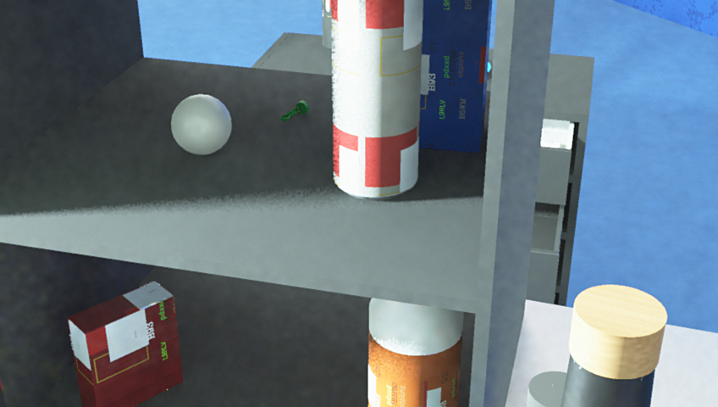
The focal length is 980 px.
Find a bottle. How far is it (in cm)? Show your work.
Location: (413, 355)
Opposite edges: (369, 352), (461, 353)
Size in the image = √((461 - 369)² + (353 - 352)²) = 92 px
Actual size ≈ 6.0 cm
Distance = focal length · actual size / size in the image = 980 · 6.0 / 92 = 63.9 cm
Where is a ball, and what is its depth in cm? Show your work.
Location: (201, 125)
Opposite edges: (171, 125), (230, 125)
Size in the image = 230 - 171 = 59 px
Actual size ≈ 3.8 cm
Distance = focal length · actual size / size in the image = 980 · 3.8 / 59 = 63.1 cm
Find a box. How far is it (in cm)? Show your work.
Location: (126, 348)
Opposite edges: (74, 355), (178, 337)
Size in the image = √((178 - 74)² + (355 - 337)²) = 106 px
Actual size ≈ 7.6 cm
Distance = focal length · actual size / size in the image = 980 · 7.6 / 106 = 70.3 cm
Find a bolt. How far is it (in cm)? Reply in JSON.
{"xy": [300, 108], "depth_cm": 71.3}
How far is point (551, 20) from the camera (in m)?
0.70
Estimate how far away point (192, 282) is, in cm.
87.4
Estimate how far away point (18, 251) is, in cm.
67.8
